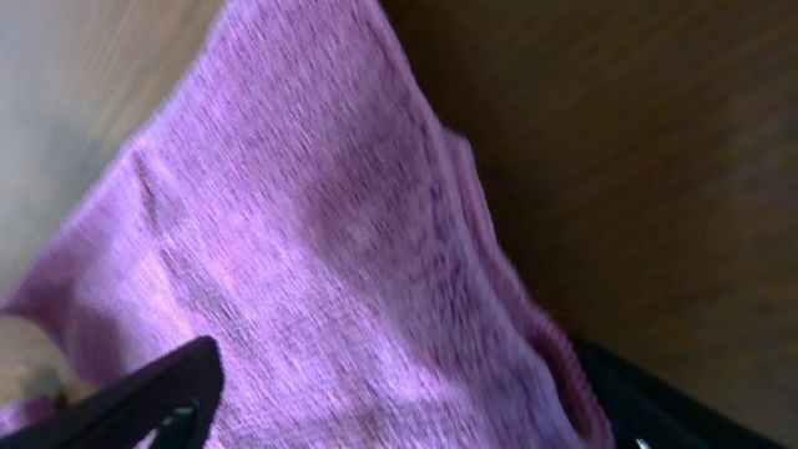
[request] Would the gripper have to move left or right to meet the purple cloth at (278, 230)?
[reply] left
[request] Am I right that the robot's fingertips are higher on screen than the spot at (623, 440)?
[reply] yes
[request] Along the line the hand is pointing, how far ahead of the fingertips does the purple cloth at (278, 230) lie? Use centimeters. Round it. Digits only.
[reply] 5
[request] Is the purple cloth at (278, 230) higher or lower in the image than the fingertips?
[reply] higher
